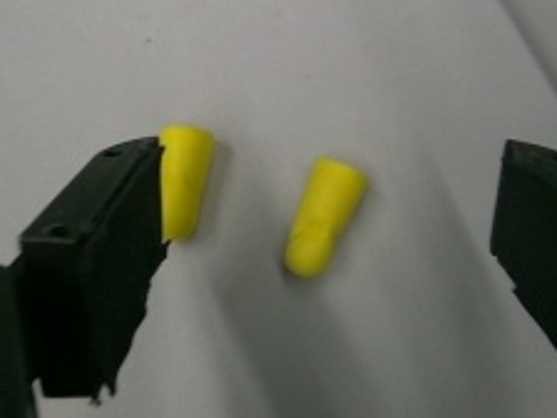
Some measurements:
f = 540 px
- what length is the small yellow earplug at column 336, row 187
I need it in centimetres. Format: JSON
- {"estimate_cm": 2.5}
